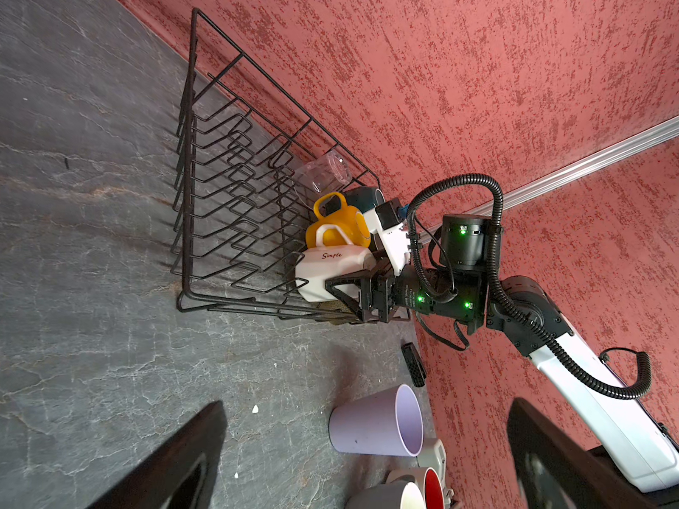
Query: In the unaltered camera image, is the white mug seen at (325, 262) to the right or left of the gripper?
1) right
2) left
Result: 2
Query: Which side of the gripper, from the camera's view, would an incorrect description put the white mug seen at (325, 262) on, right or left?
1) left
2) right
Result: 2
